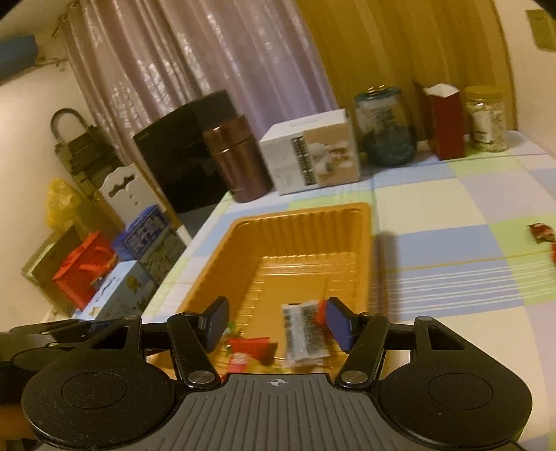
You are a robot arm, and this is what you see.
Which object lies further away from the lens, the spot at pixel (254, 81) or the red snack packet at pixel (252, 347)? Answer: the spot at pixel (254, 81)
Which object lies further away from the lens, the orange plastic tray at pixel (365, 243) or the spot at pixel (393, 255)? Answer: the spot at pixel (393, 255)
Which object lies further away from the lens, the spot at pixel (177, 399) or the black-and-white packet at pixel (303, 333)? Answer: the black-and-white packet at pixel (303, 333)
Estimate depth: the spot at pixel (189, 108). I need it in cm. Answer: approximately 69.8 cm
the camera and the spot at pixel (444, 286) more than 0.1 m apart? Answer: yes
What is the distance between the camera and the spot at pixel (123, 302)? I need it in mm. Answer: approximately 693 mm
